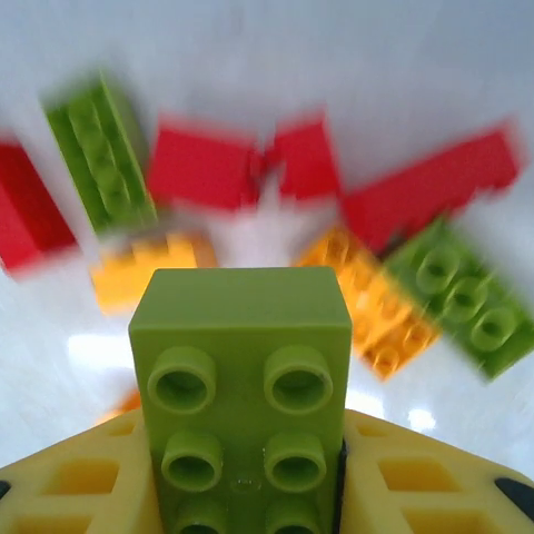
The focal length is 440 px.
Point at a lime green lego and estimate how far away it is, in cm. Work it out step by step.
Pixel: (243, 349)
Edge pixels: (141, 400), (344, 400)
Size in the image = 344 − 141 = 203 px
Real size ≈ 3.0 cm
Distance from the camera = focal length × real size / size in the image = 440 × 3.0 / 203 = 6.5 cm
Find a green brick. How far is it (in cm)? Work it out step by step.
Pixel: (436, 266)
Edge pixels: (411, 239), (520, 357)
Size in the image = √((520 − 411)² + (357 − 239)²) = 161 px
Real size ≈ 6.4 cm
Distance from the camera = focal length × real size / size in the image = 440 × 6.4 / 161 = 17.5 cm
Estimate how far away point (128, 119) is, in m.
0.189
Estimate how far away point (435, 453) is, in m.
0.069
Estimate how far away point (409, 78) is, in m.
0.180
